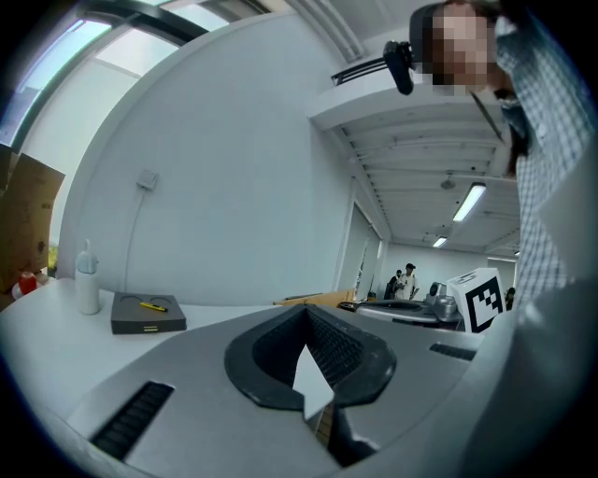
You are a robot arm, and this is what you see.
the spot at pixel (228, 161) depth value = 68 centimetres.
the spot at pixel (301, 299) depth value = 119 centimetres.
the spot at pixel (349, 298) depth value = 221 centimetres.
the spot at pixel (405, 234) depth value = 416 centimetres.
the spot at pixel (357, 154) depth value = 178 centimetres.
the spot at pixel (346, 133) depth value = 149 centimetres.
